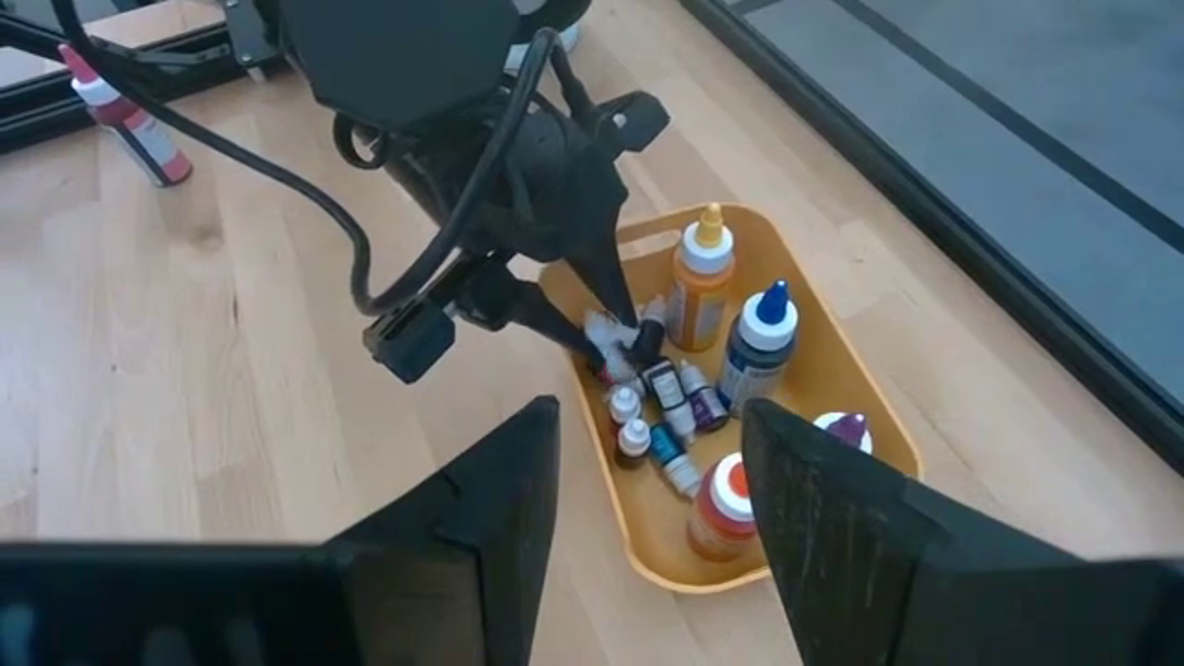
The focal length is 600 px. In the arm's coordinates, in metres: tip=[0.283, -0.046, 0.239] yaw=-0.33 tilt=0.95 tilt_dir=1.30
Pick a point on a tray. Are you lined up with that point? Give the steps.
Tray: pixel (827, 385)
Going straight down, the gripper lands at: (648, 628)
Offset right in the image ~ 0.106 m
Offset up in the image ~ 0.117 m
Image right, in the arm's axes = (cos(yaw), sin(yaw)) = (cos(-0.33), sin(-0.33)) = (0.946, -0.324)
Image up, in the arm's axes = (-sin(yaw), cos(yaw)) = (0.324, 0.946)
Move = offset right * image right + offset up * image up = 0.106 * (0.946, -0.324) + 0.117 * (0.324, 0.946) = (0.138, 0.076) m
Target = tip + move = (0.283, -0.046) + (0.138, 0.076) = (0.421, 0.030) m
Length of the move = sqrt(0.138**2 + 0.076**2) = 0.158 m
Lined up (within 0.02 m)? 0.158 >= 0.02, so no
